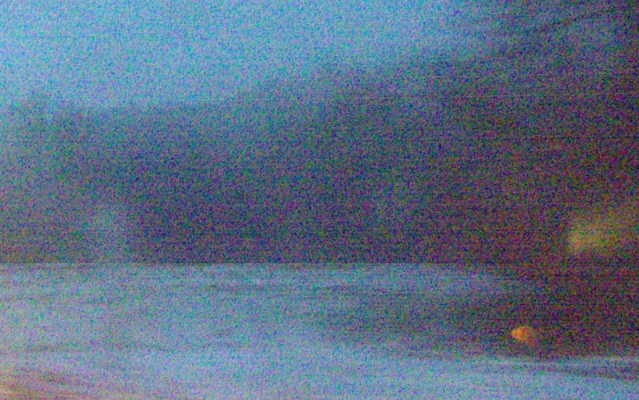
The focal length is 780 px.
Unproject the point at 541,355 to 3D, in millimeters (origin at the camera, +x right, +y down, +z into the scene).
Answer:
(3031, 2124, 11619)

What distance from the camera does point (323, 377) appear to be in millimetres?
8910

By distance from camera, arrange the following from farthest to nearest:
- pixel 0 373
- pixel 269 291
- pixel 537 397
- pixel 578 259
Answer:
pixel 269 291 > pixel 578 259 > pixel 0 373 > pixel 537 397

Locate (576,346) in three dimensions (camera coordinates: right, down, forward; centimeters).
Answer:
(353, 204, 1182)

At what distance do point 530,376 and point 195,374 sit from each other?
3.58 meters

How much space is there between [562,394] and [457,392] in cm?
89

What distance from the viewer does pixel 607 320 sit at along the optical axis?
11729 millimetres

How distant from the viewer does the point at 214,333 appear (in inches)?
663

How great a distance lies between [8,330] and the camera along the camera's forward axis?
17.9 meters

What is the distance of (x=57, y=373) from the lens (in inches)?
335

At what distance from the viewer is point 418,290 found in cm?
3058

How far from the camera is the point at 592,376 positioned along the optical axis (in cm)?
948

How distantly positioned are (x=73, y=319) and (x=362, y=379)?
13.8 m

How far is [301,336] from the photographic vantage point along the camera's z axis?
51.6 feet

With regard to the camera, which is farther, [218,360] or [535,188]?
[535,188]

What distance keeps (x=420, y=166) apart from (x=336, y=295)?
13.9 m

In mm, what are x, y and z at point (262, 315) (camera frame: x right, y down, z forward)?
(-1530, 3001, 20839)

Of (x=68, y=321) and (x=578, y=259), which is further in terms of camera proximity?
(x=68, y=321)

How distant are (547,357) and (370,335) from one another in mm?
4998

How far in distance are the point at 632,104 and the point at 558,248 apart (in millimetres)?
4866

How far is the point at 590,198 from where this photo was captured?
1266 centimetres

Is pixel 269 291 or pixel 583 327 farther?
pixel 269 291

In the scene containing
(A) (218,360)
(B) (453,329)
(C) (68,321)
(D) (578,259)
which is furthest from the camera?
(C) (68,321)
